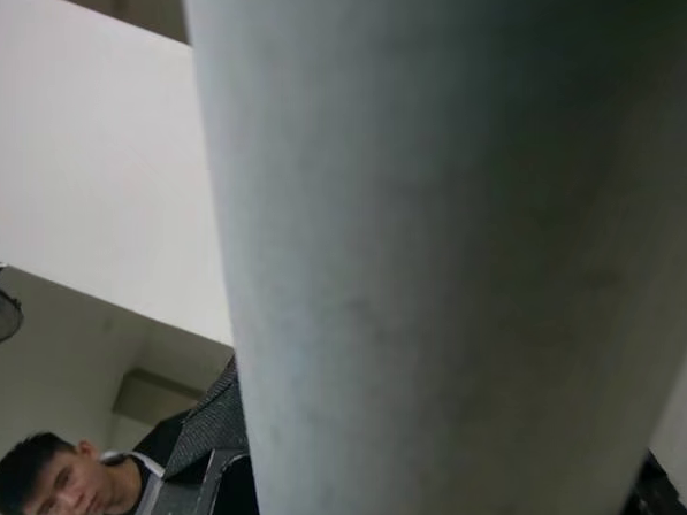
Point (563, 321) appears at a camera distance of 0.06 m.
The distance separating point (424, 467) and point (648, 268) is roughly 0.04 m.
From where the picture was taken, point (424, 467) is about 0.07 m away.
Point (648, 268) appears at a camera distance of 0.06 m.
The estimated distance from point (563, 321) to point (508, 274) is 0.01 m.
